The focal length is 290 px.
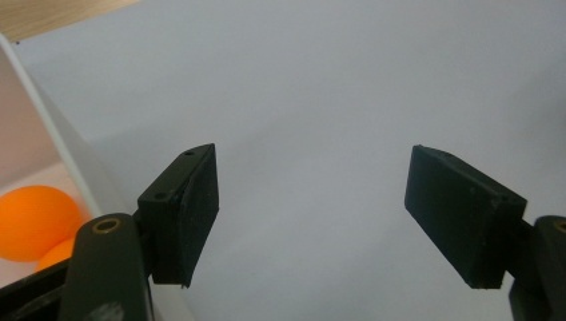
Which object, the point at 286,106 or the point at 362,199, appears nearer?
the point at 362,199

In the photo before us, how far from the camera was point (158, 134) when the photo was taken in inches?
8.52

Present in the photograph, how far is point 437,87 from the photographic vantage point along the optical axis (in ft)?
0.914

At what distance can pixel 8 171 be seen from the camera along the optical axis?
0.176m

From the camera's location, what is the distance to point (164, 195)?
70 millimetres

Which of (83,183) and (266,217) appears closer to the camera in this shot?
(83,183)

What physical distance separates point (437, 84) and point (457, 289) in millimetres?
183

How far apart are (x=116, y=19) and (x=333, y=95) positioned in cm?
20.2

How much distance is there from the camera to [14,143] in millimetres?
168

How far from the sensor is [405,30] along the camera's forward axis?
0.304 metres

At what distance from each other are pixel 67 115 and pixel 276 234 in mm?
177

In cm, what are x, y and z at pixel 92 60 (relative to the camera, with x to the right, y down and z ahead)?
(-15.5, -8.1, 23.4)

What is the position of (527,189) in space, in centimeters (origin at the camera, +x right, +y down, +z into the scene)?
(21.2, 2.5, 24.8)

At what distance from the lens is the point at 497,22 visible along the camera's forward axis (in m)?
0.334

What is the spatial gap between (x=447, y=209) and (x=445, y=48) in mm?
282

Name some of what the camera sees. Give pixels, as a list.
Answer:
- white bin [40, 134]

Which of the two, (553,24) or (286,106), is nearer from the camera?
(286,106)

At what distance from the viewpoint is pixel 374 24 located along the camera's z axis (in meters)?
0.300
